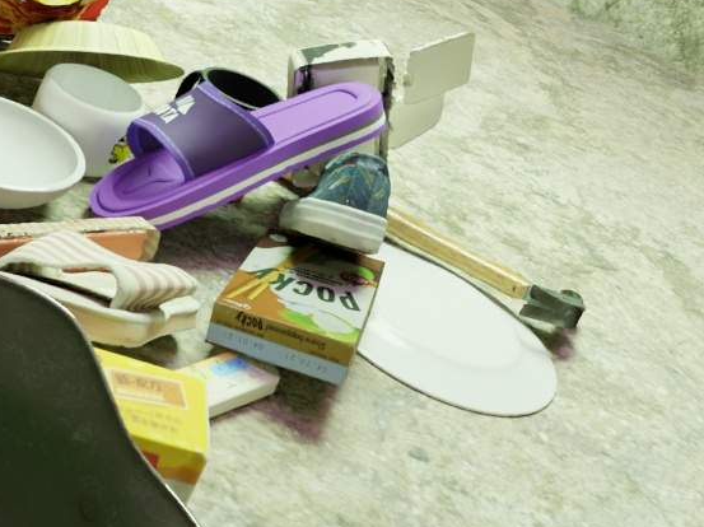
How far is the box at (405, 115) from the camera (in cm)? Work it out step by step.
Edge pixels: (287, 78), (469, 78)
Real span across the line of sight ≈ 17.1 cm
Apparent span = 469 − 287 = 182 px
Focal length ≈ 1170 px
Distance = focal length × real span / apparent span = 1170 × 17.1 / 182 = 109.9 cm
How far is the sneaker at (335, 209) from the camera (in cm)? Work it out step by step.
Edge pixels: (281, 209), (388, 209)
Real span across the line of sight ≈ 9.0 cm
Apparent span = 388 − 281 = 107 px
Distance = focal length × real span / apparent span = 1170 × 9.0 / 107 = 98.4 cm
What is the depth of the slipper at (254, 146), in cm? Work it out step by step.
Edge pixels: (90, 208), (374, 87)
Real span across the line of sight ≈ 25.4 cm
Apparent span = √((374 − 90)² + (208 − 87)²) = 309 px
Distance = focal length × real span / apparent span = 1170 × 25.4 / 309 = 96.2 cm
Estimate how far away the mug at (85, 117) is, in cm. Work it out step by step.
Edge pixels: (54, 65), (127, 159)
Real span across the line of sight ≈ 10.5 cm
Apparent span = √((127 − 54)² + (159 − 65)²) = 119 px
Distance = focal length × real span / apparent span = 1170 × 10.5 / 119 = 103.2 cm
